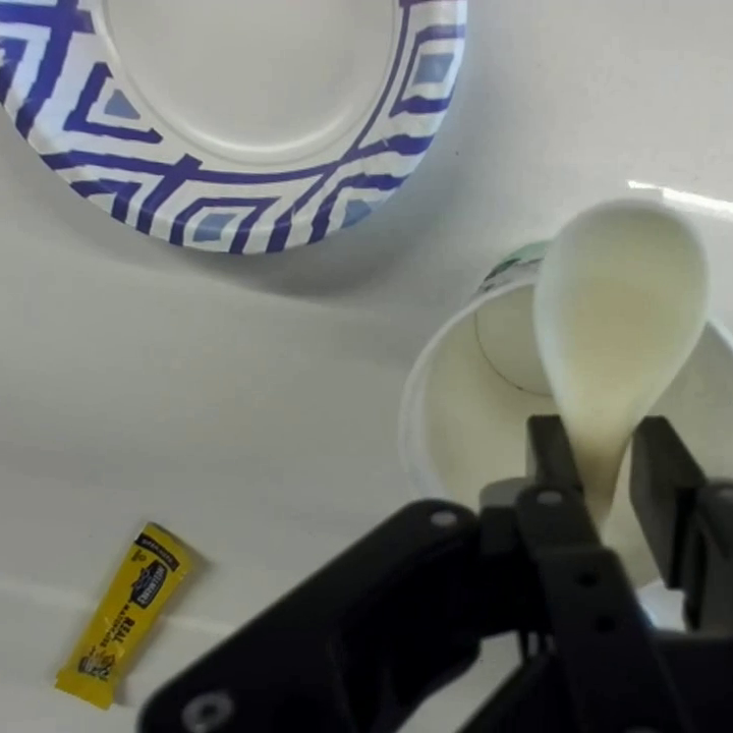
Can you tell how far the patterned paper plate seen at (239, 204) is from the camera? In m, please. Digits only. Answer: 0.247
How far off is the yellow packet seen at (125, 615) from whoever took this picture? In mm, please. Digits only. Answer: 337
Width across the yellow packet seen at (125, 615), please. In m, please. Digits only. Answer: 0.026
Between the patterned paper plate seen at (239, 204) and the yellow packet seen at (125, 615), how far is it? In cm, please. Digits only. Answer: 20.4
